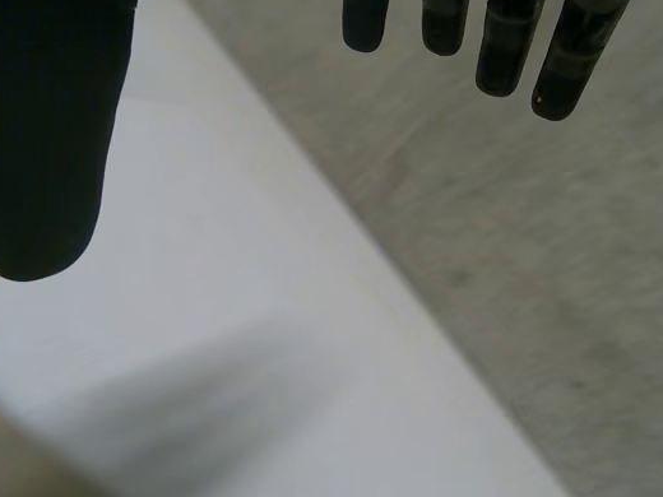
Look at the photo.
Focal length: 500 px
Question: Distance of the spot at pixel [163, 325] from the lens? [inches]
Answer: Roughly 15.8 inches

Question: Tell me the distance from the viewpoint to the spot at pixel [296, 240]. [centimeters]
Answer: Roughly 62.2 centimeters

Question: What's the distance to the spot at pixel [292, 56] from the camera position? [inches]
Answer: Roughly 31.7 inches

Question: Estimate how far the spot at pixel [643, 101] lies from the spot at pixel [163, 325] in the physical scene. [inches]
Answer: Roughly 22.5 inches

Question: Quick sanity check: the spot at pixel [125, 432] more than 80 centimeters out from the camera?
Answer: No

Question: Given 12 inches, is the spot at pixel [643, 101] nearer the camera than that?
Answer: No

